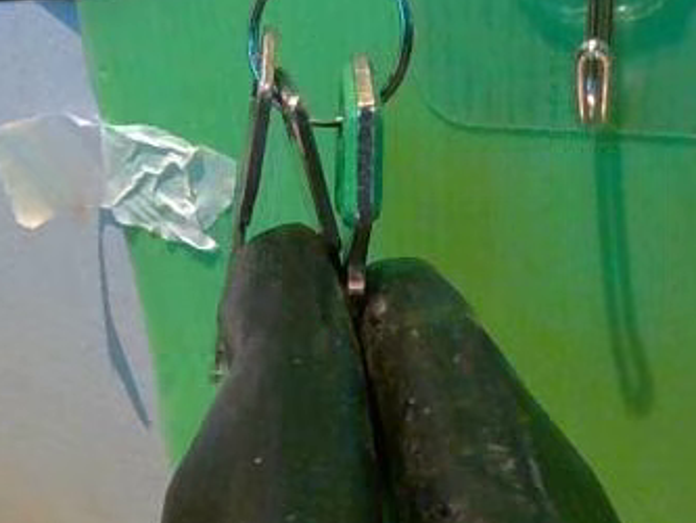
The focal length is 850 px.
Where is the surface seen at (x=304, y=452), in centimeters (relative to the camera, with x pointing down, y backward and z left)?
(1.4, -6.2, 0.3)

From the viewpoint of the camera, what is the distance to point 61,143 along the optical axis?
186mm

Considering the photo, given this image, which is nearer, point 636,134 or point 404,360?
point 404,360

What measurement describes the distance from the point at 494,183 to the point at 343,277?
0.161 ft

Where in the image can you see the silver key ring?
(329, 11)

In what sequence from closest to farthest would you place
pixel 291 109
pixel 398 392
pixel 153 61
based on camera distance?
pixel 398 392 < pixel 291 109 < pixel 153 61

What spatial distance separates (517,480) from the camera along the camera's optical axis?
6.3 cm

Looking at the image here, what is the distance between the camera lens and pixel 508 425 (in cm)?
6.7

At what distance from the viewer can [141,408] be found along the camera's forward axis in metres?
0.217

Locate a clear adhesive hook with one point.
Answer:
(596,26)

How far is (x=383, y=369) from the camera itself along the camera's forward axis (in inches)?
3.00

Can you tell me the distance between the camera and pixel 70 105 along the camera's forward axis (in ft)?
0.600

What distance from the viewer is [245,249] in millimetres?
99

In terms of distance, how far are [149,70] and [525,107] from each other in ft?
0.251

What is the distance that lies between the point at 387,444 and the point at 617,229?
0.247 ft

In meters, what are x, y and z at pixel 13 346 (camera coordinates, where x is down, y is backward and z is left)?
(0.024, -0.238, 0.097)

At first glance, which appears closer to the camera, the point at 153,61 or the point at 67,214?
the point at 153,61

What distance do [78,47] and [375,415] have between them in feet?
0.427

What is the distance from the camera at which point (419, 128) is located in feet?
0.459
